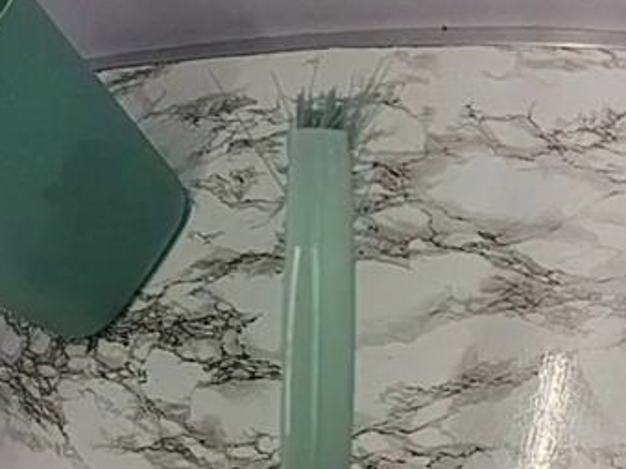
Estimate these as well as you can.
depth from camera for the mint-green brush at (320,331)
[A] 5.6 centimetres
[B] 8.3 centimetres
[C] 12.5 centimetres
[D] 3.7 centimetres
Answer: B
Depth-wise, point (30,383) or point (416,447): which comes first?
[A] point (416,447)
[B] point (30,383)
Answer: A
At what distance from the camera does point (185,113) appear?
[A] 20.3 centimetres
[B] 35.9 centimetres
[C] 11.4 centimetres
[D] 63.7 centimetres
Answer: D
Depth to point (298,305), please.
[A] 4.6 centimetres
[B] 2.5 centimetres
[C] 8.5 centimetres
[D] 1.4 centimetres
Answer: C
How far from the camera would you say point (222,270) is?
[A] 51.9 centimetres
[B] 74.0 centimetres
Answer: A
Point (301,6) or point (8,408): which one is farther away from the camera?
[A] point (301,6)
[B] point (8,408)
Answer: A
